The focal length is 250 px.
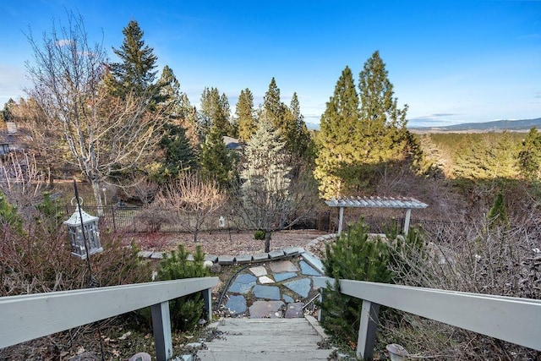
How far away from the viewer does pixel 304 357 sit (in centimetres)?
203

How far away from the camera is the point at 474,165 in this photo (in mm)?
17234

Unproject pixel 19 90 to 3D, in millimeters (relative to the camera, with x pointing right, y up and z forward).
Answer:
(-9656, 3473, 9688)

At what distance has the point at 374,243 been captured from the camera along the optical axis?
2830 mm

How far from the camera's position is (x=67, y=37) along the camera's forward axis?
877 centimetres

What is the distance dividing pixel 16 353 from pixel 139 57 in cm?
1595

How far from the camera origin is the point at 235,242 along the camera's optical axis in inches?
352

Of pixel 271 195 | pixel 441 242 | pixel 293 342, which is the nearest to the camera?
pixel 293 342

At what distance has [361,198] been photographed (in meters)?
8.39

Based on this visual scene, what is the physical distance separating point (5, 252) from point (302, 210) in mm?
10040

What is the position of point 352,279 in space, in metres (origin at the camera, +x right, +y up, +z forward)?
(0.82, -1.00, 2.54)

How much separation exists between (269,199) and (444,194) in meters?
11.3

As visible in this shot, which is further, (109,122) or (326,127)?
(326,127)

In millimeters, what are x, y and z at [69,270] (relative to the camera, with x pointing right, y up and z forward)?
(-2075, -935, 2607)

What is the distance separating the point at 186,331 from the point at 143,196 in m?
11.1

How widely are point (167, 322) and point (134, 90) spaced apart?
15.1 metres

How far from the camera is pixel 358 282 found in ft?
6.48

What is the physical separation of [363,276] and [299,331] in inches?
48.2

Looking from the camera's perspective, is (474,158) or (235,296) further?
(474,158)

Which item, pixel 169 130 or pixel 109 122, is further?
pixel 169 130

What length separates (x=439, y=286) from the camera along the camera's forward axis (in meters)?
2.16

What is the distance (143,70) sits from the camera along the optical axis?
1445 cm

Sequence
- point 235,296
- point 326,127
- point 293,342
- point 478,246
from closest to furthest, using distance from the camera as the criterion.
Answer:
point 478,246, point 293,342, point 235,296, point 326,127
